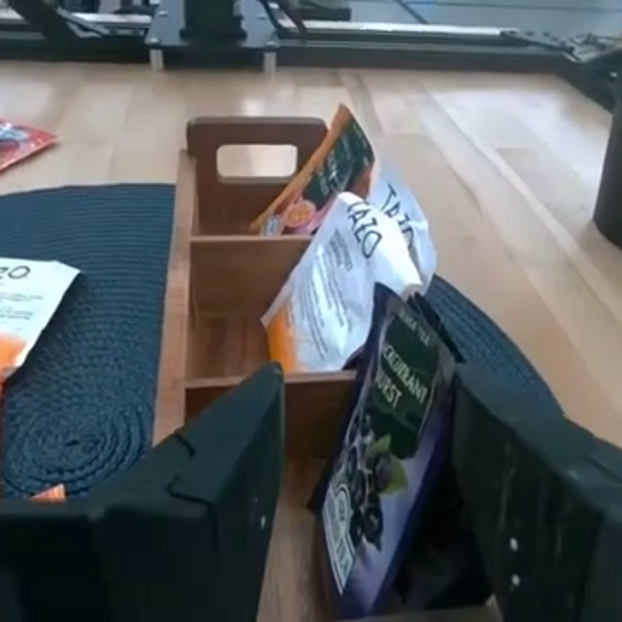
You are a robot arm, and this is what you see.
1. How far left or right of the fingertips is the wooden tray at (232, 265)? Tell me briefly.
Maybe 0.041 m to the left.
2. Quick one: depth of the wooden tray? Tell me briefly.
I'd say 0.227 m.
